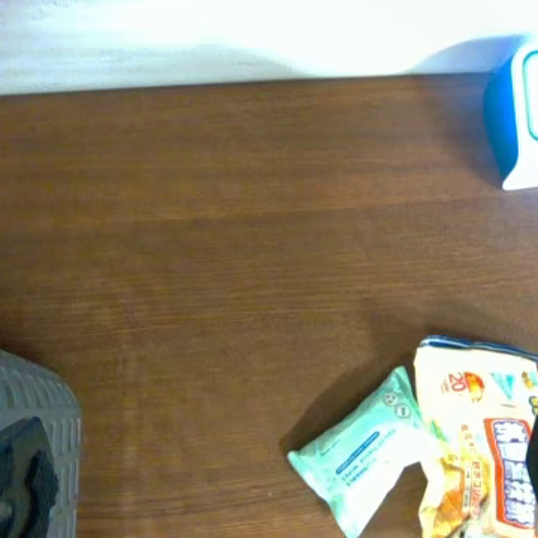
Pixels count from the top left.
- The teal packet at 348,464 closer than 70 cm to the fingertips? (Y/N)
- Y
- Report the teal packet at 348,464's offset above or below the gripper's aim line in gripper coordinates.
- 25.8 cm down
